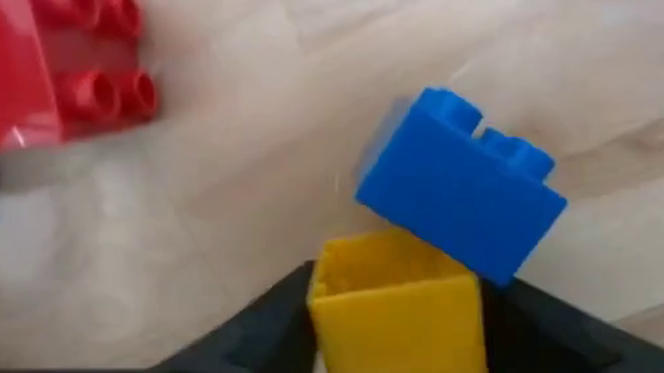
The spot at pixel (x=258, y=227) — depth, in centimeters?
Around 11 centimeters
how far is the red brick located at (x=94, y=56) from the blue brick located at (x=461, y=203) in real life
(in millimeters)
Around 73 millimeters
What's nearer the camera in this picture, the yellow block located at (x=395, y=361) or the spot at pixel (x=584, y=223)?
The yellow block located at (x=395, y=361)
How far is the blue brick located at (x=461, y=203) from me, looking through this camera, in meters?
Around 0.07 meters
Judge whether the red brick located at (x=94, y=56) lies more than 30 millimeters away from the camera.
Yes
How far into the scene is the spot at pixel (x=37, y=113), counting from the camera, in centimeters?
Around 7 centimeters
